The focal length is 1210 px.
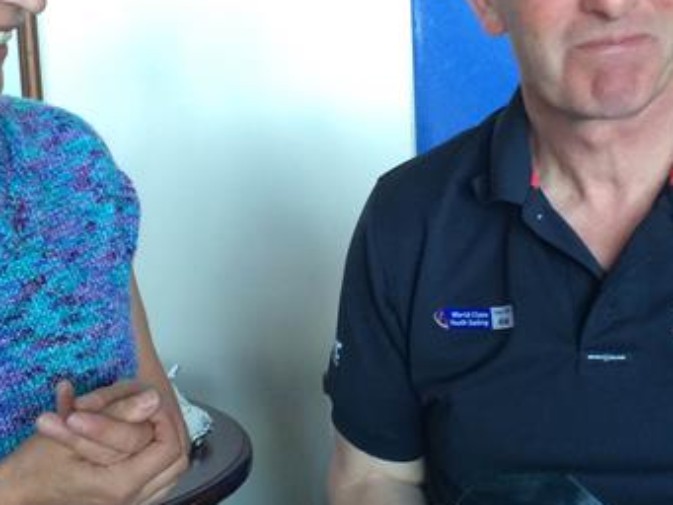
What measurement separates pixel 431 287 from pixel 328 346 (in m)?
0.98

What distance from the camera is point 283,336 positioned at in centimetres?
220

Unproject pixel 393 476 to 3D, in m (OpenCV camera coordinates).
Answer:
(0.06, 0.25, 1.33)

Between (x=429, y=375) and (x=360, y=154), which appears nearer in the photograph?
(x=429, y=375)

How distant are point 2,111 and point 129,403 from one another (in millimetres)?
388

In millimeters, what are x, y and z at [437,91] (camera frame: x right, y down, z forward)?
(195, -310, 2342)

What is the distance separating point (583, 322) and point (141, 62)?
1.11 meters

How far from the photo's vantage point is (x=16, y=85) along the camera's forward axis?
6.51ft

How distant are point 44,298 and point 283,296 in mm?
1139

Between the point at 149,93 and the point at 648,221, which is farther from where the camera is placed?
the point at 149,93

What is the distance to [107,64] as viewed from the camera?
203cm

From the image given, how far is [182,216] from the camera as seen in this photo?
211cm

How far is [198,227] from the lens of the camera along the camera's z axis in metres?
2.13

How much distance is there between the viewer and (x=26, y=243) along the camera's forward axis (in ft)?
3.49

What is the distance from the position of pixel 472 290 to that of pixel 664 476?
0.26 metres

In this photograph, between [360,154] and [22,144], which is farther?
[360,154]

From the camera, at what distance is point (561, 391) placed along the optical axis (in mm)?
1162

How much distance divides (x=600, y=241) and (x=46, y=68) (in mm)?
1119

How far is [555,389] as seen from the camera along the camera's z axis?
3.82 ft

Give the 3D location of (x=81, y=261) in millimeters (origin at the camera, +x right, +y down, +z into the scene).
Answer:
(-235, 8, 1116)

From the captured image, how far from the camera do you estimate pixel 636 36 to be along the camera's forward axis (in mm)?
1151
